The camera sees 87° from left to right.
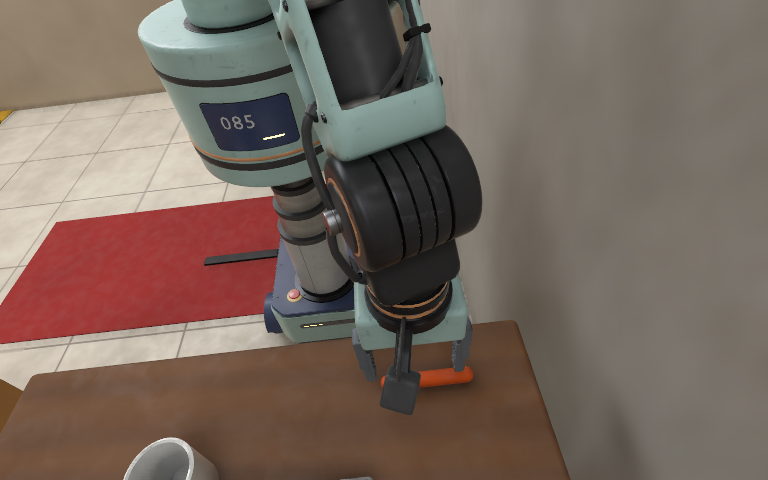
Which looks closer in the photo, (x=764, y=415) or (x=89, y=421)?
(x=764, y=415)

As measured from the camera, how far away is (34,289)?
5.388 ft

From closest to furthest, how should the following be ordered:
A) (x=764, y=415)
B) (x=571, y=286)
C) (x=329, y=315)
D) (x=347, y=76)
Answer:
(x=347, y=76)
(x=764, y=415)
(x=571, y=286)
(x=329, y=315)

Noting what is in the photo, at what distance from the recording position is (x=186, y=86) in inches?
25.16

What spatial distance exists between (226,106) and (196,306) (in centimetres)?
107.3

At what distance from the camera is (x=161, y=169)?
7.052ft

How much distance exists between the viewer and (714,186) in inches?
11.71

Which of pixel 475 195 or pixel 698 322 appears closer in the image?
pixel 475 195

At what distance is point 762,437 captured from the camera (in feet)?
0.93

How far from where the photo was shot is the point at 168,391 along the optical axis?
1.529ft

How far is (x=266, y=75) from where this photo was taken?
62.1 centimetres

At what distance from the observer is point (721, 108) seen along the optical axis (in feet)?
0.93

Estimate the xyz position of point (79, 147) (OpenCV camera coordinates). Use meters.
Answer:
(-1.783, -0.542, 2.381)

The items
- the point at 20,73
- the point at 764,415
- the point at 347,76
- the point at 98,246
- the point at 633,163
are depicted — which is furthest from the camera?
the point at 20,73

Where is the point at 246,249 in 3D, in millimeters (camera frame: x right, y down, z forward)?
(-569, 39, 1683)

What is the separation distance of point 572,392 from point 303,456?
40.8cm

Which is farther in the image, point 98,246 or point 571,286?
point 98,246

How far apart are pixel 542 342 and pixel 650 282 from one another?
34.8 cm

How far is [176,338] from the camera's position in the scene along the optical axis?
143.2 centimetres

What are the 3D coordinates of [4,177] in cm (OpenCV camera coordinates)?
(-208.9, -34.4, 223.8)

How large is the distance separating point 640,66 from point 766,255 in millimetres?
194

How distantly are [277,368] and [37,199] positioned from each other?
2318mm
